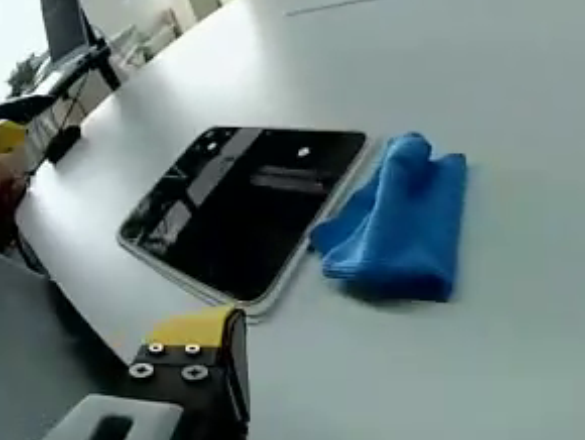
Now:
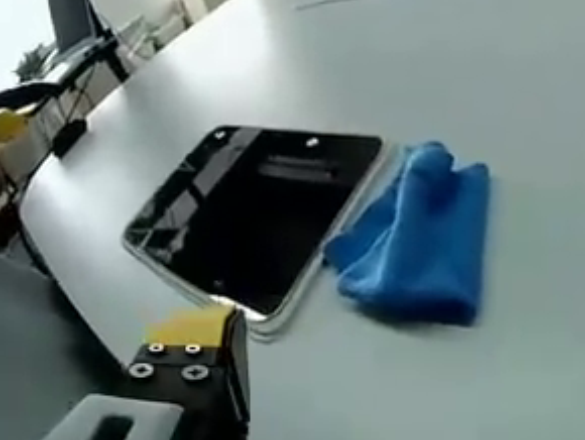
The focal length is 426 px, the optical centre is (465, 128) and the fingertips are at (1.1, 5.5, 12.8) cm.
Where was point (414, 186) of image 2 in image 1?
[394, 173]
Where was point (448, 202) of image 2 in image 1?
[426, 188]
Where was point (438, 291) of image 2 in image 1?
[416, 267]
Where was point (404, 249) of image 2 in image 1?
[384, 231]
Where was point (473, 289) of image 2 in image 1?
[449, 266]
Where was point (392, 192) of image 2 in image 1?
[374, 181]
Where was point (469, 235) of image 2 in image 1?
[446, 217]
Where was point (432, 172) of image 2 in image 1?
[412, 160]
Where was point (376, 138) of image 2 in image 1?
[360, 133]
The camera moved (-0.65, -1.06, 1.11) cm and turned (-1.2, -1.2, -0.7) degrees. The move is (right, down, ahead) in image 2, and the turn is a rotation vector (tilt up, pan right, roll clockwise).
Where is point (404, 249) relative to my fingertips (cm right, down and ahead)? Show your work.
Match in image 1: (384, 231)
Lens distortion: small
Corrected for the turn = (384, 231) rotated by (1.2, 1.2, 0.7) degrees = (392, 220)
Shift in y = 220 - 249 = -29 px
Pixels from centre = 220 - 128 = 92 px
Depth = (focal length * move down - pixels from centre * move ahead) / shift = (426 * (-1.06) - 92 * 1.11) / (-29) = (-451.56 - 102.12) / (-29) = -553.68 / (-29) = 19.1 cm
Right of the camera ~ -2.9 cm
Down from the camera ~ 5.6 cm
From the fingertips = (right, down, depth) - fingertips = (-2.9, 5.6, 19.1) - (1.1, 5.5, 12.8) = (-4.0, 0.1, 6.3) cm
Between the fingers? no
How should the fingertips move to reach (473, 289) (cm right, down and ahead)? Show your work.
Match in image 1: (449, 266)
Lens distortion: too large to triangulate
Estimated depth ~ 18.7 cm
Right of the camera ~ 0.3 cm
Down from the camera ~ 7.4 cm
From the fingertips = (right, down, depth) - fingertips = (0.3, 7.4, 18.7) - (1.1, 5.5, 12.8) = (-0.8, 1.9, 5.9) cm
Between the fingers? no
